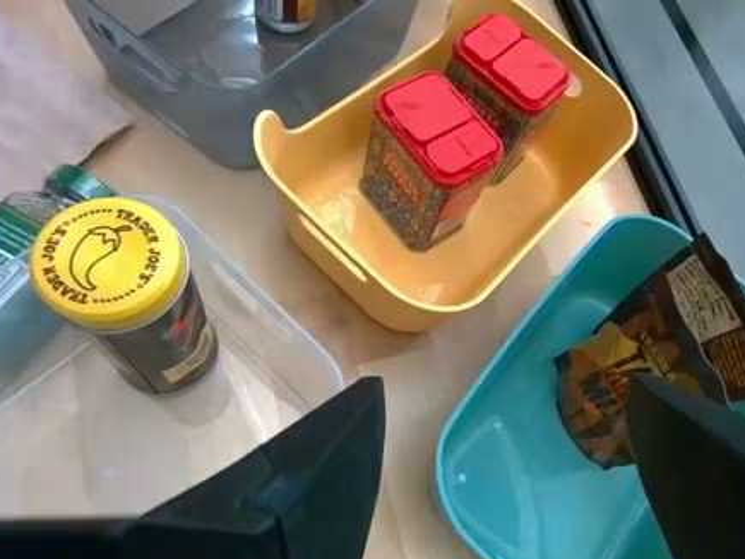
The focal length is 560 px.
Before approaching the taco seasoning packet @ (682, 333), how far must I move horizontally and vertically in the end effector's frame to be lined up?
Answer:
Right by 8.7cm and down by 3.7cm.
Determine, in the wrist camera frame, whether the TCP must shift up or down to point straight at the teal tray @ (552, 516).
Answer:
Down.
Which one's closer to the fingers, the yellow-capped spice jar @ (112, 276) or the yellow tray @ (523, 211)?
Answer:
The yellow-capped spice jar.
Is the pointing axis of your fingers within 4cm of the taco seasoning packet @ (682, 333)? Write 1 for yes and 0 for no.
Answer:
0
